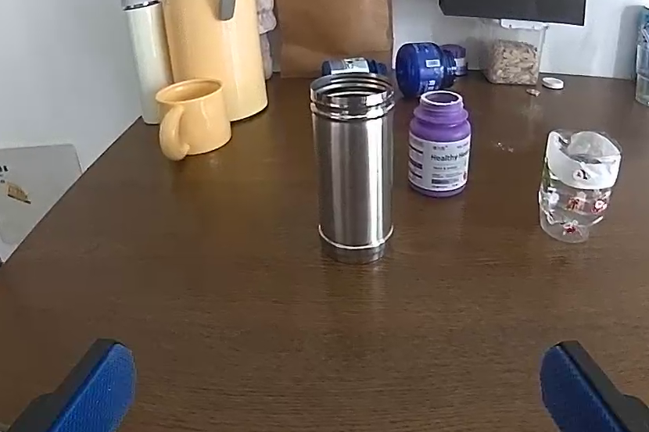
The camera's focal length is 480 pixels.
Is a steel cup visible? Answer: yes
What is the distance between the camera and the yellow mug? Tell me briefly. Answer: Around 59.0 cm.
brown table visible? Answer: yes
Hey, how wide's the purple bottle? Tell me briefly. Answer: It's about 6.4 cm across.
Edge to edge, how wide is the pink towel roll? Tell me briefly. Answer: I can't find the pink towel roll in this picture.
